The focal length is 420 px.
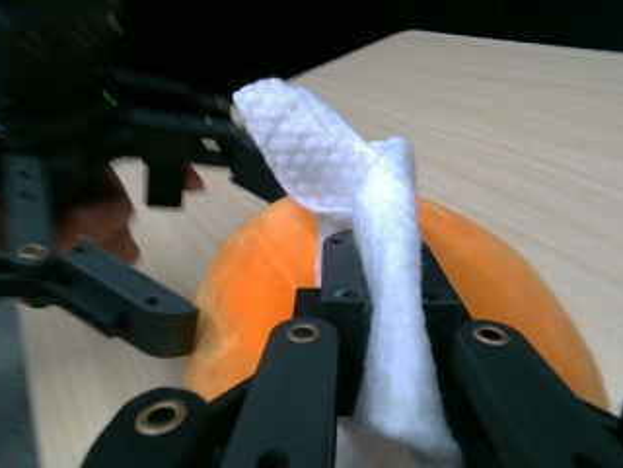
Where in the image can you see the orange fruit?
[485, 264]

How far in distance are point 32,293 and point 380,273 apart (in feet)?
0.33

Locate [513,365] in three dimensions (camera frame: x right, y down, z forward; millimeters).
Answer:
(29, 19, 59)

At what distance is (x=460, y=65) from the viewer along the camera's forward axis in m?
0.50

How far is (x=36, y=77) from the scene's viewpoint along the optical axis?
6.13 inches

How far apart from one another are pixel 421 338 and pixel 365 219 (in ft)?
0.09

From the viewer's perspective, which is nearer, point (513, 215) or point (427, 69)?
point (513, 215)

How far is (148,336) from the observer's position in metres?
0.12

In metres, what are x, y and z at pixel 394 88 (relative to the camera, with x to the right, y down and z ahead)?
(0.097, -0.168, 0.486)

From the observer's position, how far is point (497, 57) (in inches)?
19.45

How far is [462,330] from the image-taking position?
0.223ft

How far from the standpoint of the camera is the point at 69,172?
16.2 centimetres

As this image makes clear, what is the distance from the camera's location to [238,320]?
10.0 cm

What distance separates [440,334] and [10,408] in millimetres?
1421

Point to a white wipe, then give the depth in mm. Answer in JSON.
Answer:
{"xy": [374, 242], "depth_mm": 84}

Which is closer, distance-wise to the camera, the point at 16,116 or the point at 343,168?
the point at 343,168

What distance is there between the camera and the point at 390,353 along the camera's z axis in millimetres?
70

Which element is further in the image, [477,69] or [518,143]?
[477,69]

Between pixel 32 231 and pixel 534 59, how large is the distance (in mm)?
514
